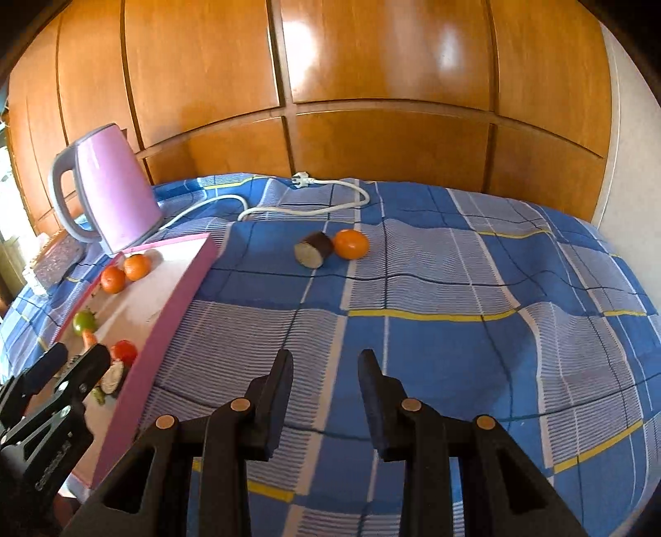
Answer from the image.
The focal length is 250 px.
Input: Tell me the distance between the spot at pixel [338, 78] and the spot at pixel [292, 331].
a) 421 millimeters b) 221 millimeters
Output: a)
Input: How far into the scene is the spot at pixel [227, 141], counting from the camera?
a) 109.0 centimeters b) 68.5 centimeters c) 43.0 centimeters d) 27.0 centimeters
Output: c)
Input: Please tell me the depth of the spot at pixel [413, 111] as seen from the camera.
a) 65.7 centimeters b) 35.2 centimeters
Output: b)
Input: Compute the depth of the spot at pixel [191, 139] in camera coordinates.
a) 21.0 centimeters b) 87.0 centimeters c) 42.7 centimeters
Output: c)
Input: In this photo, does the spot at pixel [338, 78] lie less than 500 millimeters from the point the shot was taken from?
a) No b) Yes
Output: b)
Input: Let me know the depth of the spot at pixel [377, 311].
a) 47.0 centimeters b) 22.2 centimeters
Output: b)
